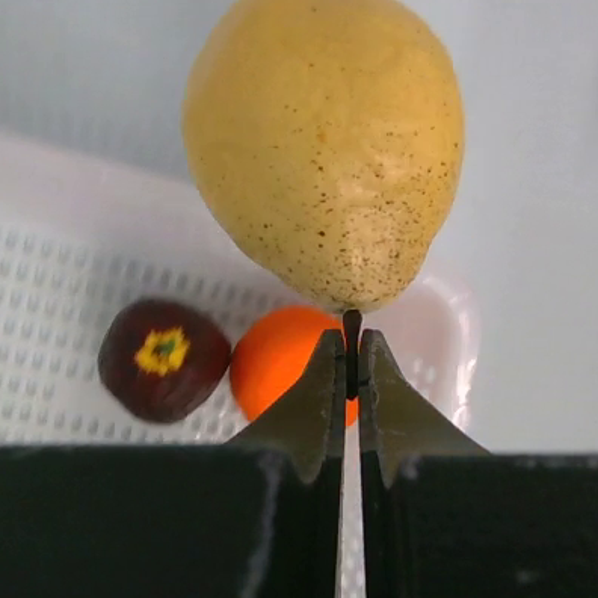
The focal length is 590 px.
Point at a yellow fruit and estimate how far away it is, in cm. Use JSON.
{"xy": [323, 110], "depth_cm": 11.6}
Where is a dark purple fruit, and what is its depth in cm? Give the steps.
Pixel: (163, 355)
Endpoints: (134, 415), (188, 308)
Apparent size = √((188 − 134)² + (415 − 308)²) = 120 px
Physical size ≈ 5.5 cm
Depth = focal length × physical size ÷ apparent size = 590 × 5.5 ÷ 120 = 27.0 cm
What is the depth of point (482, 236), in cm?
35.3
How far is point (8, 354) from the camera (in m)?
0.32
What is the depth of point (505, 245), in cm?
35.7
